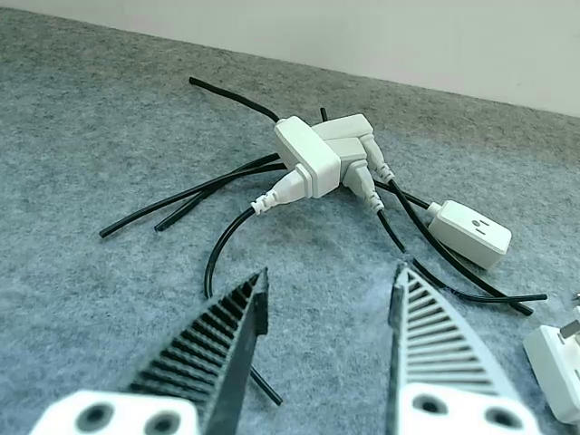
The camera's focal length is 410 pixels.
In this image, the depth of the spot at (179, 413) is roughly 7.3 centimetres.
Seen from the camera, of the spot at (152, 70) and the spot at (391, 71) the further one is the spot at (391, 71).
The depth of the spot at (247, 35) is 40.0 centimetres.
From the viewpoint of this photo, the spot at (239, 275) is 22.6 centimetres away.
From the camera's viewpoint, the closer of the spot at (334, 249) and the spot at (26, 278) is the spot at (26, 278).
